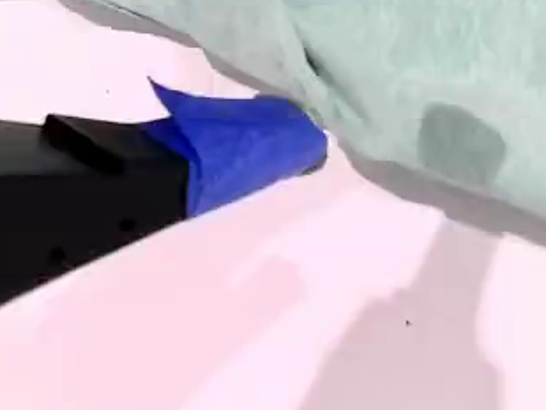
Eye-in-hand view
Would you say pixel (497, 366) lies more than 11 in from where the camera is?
no
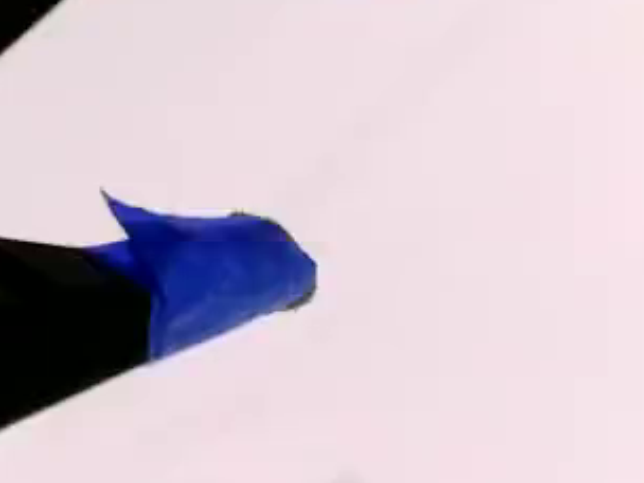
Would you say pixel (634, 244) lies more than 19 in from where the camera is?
no
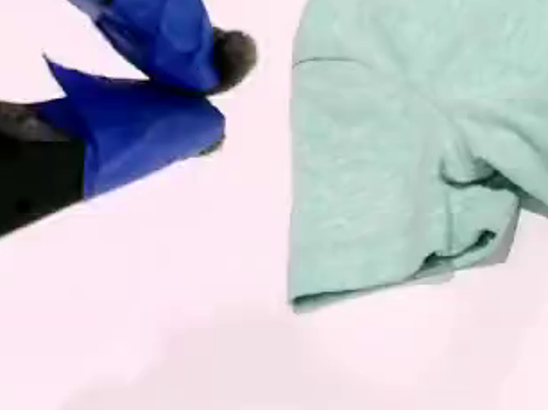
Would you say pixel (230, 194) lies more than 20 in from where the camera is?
no
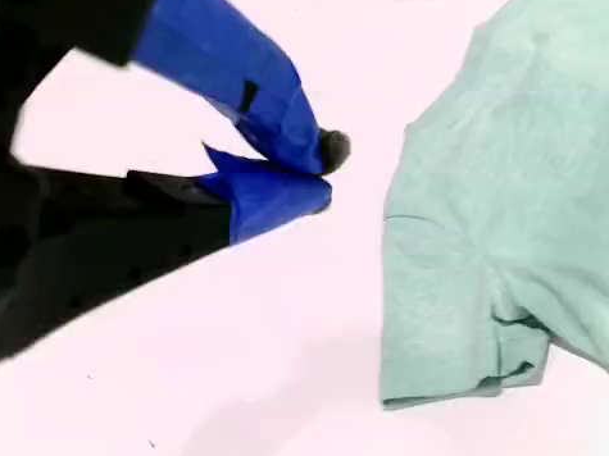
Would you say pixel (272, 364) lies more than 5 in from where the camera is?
yes
